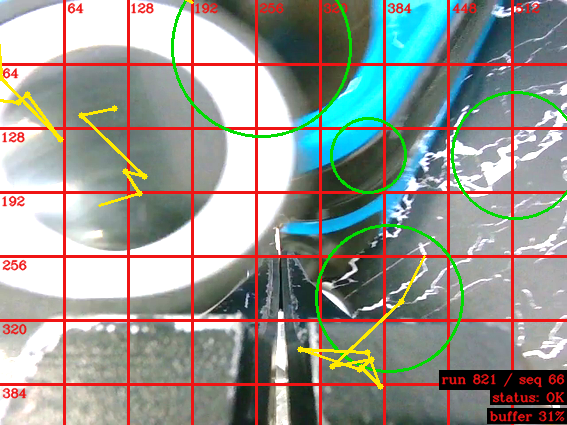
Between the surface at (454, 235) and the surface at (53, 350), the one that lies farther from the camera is the surface at (454, 235).
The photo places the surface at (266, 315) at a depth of 3 inches.
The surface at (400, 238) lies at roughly 10 inches from the camera.
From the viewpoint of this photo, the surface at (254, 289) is 4 inches away.
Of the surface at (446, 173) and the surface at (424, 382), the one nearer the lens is the surface at (424, 382).
